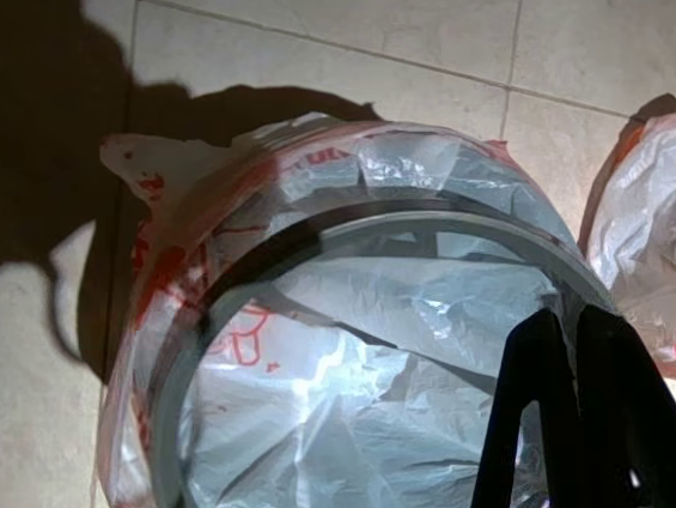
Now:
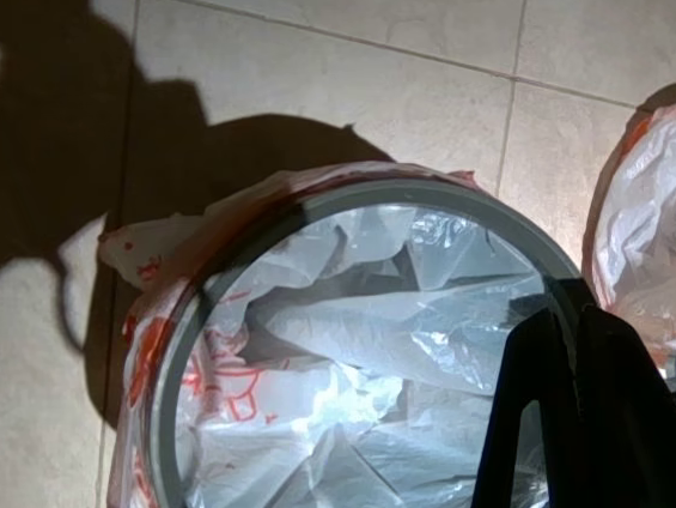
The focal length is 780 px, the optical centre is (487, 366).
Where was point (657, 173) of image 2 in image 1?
[650, 182]
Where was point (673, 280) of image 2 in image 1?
[664, 288]
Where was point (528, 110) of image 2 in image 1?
[522, 119]
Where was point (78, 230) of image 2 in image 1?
[71, 232]
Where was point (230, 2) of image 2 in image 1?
[228, 11]
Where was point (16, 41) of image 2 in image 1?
[7, 46]
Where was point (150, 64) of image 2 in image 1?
[144, 69]
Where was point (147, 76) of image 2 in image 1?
[139, 80]
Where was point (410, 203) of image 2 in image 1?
moved
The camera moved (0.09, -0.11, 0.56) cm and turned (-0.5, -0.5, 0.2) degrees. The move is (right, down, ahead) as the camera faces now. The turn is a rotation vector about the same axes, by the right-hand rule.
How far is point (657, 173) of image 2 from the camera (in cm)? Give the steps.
Same point in image 1: (650, 182)
Lens distortion: small
Without the rotation = (650, 182) rotated by (0.5, 0.5, -0.2) degrees = (657, 174)
Disparity in y = 174 - 173 = 1 px, too small to triangulate
Estimated depth: about 71.5 cm
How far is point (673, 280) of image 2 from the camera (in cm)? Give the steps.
Same point in image 1: (664, 288)
Lens distortion: small
Without the rotation = (664, 288) rotated by (0.5, 0.5, -0.2) degrees = (671, 280)
Disparity in x = 671 - 673 = -2 px, too small to triangulate
Estimated depth: about 68.8 cm
